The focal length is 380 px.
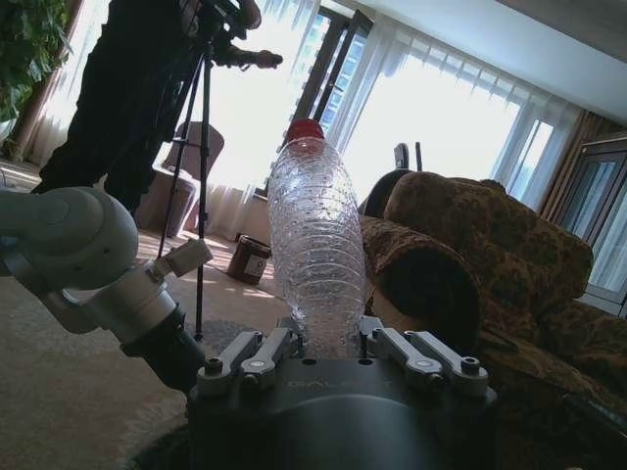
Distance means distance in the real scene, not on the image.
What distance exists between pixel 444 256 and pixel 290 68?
289.0 cm

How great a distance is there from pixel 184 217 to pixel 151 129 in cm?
143.1

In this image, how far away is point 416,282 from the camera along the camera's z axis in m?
1.01

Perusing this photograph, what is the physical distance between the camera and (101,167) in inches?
58.68

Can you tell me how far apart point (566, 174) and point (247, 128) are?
9.583 ft

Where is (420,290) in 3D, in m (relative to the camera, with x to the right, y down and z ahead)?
(0.298, 0.139, 1.018)

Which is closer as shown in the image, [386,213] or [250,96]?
[386,213]

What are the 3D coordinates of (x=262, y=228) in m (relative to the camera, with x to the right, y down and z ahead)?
(-0.422, -0.086, 3.471)

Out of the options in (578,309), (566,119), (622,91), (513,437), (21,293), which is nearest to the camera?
(513,437)

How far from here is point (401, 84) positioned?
3.36 meters

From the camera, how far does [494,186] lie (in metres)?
1.76

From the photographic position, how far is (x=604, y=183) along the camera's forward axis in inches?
119.90

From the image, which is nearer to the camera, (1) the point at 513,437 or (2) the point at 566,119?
(1) the point at 513,437

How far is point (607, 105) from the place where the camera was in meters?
3.17

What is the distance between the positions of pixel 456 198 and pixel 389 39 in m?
2.31

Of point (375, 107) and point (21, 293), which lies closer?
point (21, 293)

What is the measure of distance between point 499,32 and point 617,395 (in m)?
2.64

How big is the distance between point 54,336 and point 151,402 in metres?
0.38

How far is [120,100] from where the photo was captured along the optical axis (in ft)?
4.63

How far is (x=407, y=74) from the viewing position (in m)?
3.35

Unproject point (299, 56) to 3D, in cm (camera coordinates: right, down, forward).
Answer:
(-8.4, -161.2, 337.2)

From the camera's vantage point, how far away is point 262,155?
345.8cm

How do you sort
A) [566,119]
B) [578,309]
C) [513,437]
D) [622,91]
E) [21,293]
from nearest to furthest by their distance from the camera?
[513,437], [21,293], [578,309], [622,91], [566,119]
